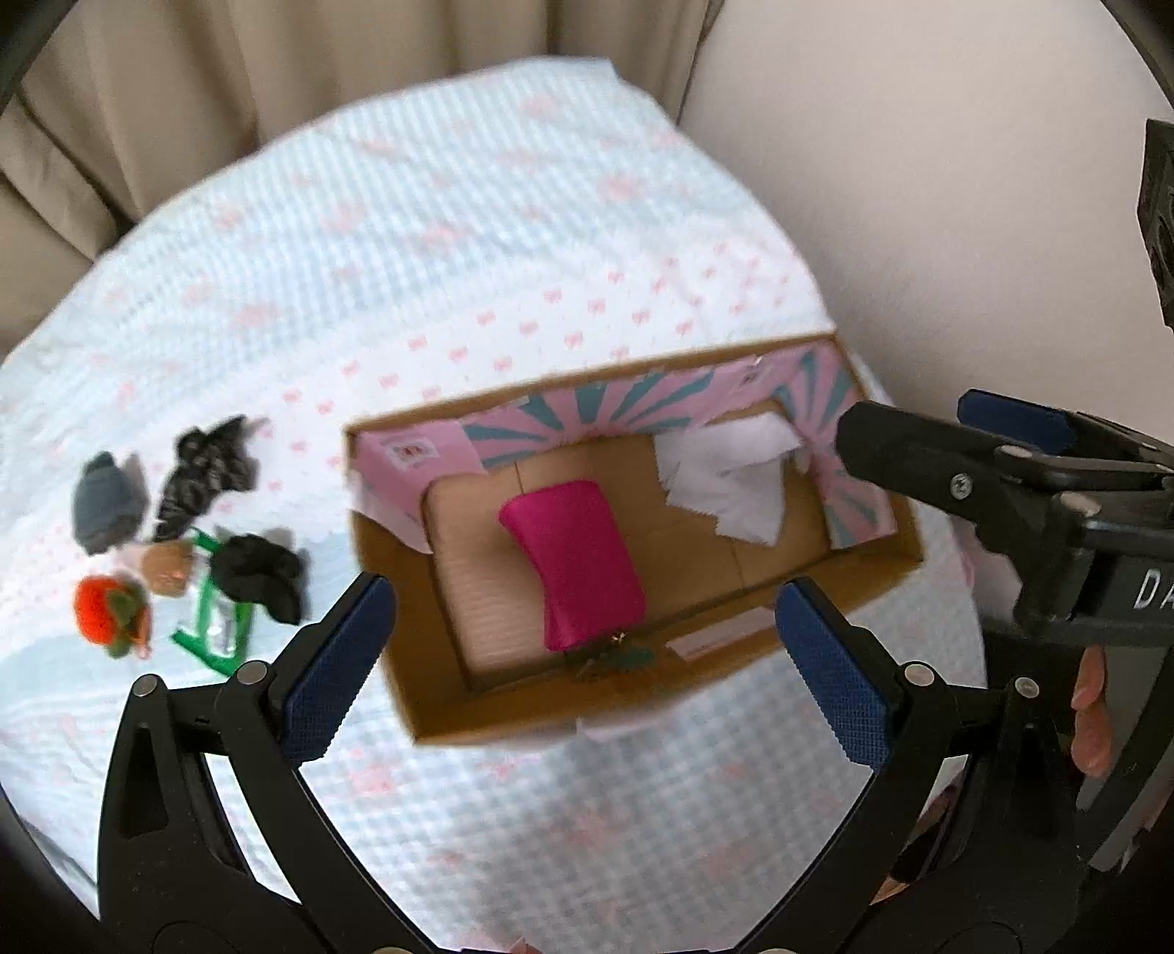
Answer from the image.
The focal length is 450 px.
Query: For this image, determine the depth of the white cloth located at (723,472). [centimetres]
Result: around 31 cm
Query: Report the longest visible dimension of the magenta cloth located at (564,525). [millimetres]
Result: around 97 mm
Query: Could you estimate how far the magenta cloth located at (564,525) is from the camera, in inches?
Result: around 11 in
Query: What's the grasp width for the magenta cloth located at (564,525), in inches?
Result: around 2 in
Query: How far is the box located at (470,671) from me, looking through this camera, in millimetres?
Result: around 270 mm
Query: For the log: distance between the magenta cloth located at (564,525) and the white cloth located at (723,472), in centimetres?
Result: around 12 cm
